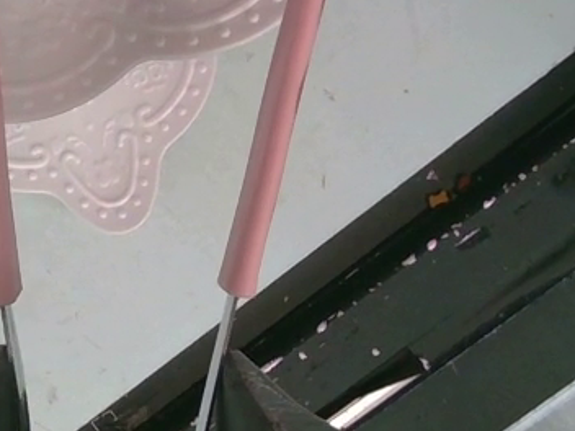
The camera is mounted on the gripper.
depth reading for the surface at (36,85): 17 centimetres
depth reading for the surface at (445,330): 38 centimetres
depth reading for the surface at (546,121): 38 centimetres
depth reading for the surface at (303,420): 10 centimetres
